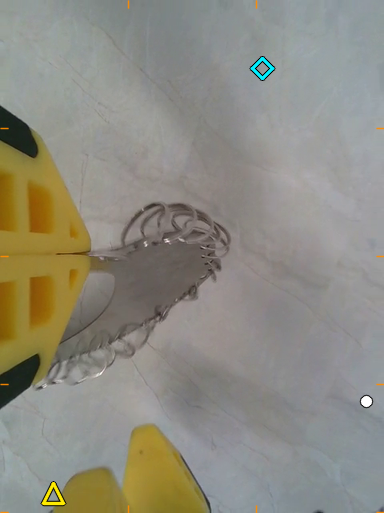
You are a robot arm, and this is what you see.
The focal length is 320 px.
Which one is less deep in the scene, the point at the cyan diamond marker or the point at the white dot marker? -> The point at the cyan diamond marker.
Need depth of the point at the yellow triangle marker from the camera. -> ~26 cm.
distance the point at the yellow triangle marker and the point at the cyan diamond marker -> ~37 cm.
